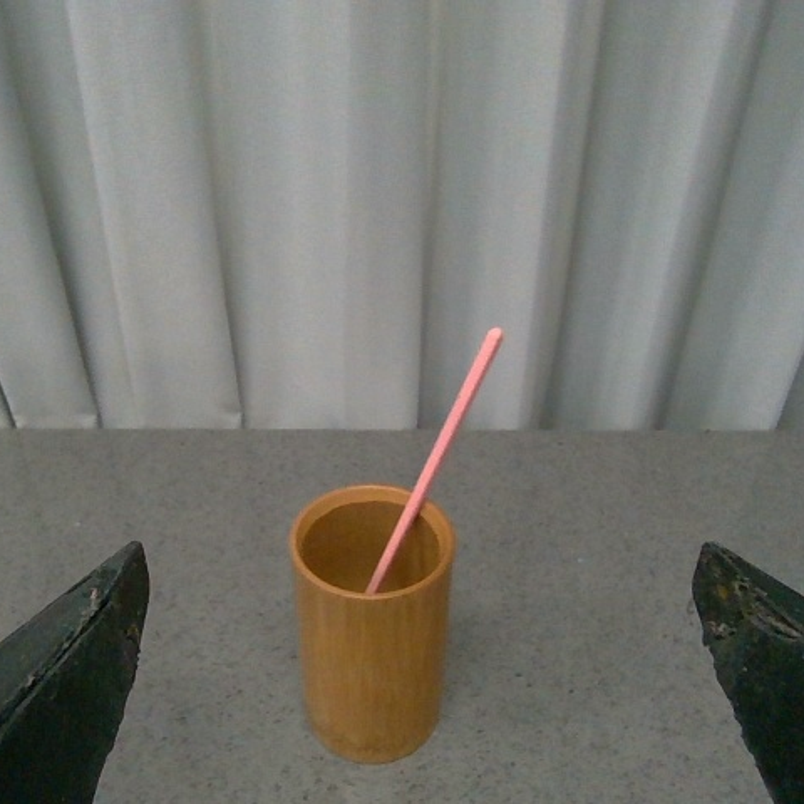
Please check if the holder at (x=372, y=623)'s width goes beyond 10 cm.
no

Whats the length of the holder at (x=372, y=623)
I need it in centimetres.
I'd say 14.6 cm.

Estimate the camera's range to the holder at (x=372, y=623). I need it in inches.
About 11.8 in from the camera.

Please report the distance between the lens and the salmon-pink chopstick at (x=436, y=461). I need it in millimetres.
Close to 336 mm.

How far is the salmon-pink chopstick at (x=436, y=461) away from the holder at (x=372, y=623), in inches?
Just about 3.4 in.

